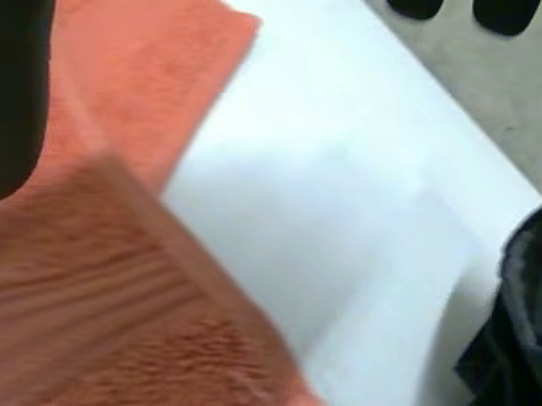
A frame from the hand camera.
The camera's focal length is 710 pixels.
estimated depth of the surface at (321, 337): 11.4 in
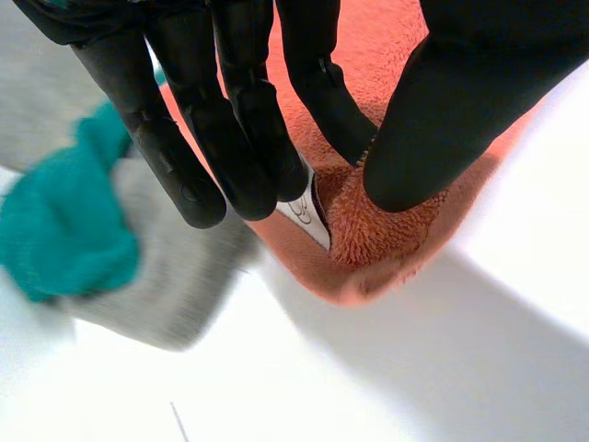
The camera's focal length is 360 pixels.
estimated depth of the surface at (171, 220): 11.3 in
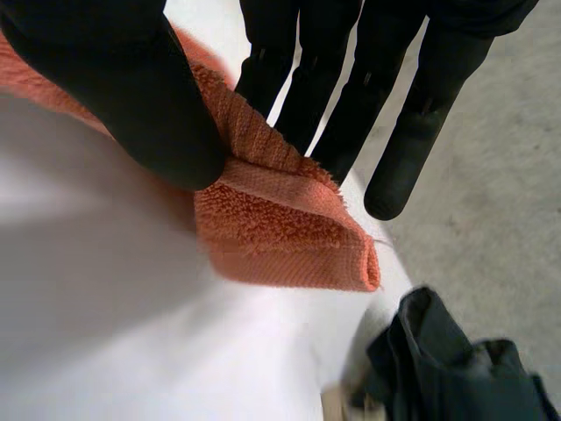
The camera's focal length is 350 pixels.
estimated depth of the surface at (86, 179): 7.4 in
